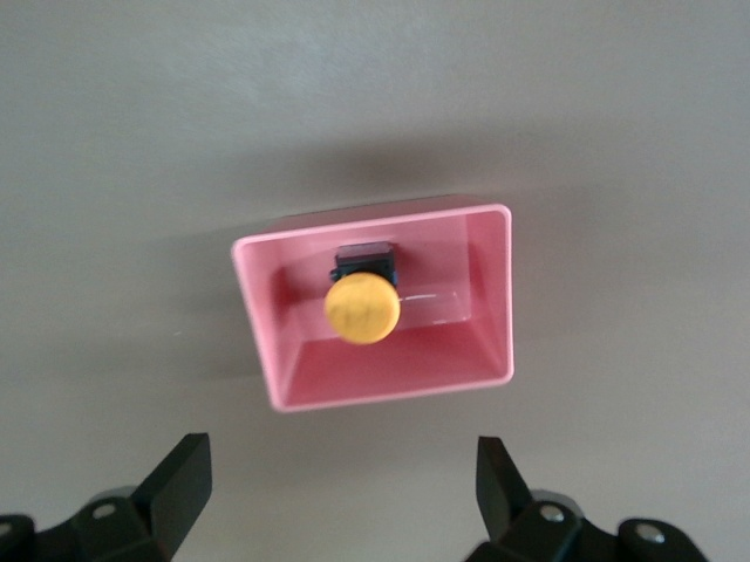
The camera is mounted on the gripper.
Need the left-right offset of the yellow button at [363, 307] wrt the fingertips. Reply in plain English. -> Close to 4 mm right.
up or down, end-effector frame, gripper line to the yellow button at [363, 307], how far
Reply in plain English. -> You need 38 mm up.
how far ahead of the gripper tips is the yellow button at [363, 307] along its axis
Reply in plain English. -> Approximately 77 mm.
